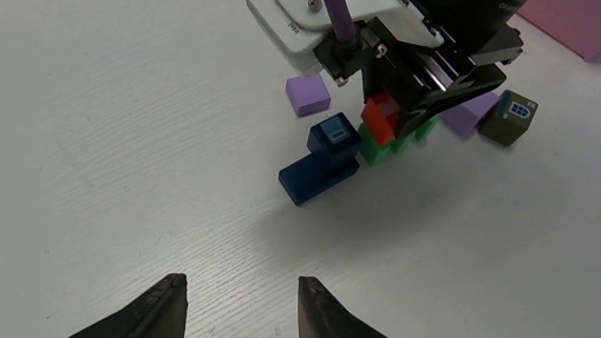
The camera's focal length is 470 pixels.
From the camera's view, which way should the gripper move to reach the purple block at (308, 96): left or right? right
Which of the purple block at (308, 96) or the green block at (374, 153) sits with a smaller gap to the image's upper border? the purple block
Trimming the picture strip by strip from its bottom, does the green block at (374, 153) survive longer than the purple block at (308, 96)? no
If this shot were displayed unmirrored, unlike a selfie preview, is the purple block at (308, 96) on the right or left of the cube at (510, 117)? left
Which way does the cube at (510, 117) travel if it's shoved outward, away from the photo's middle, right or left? right
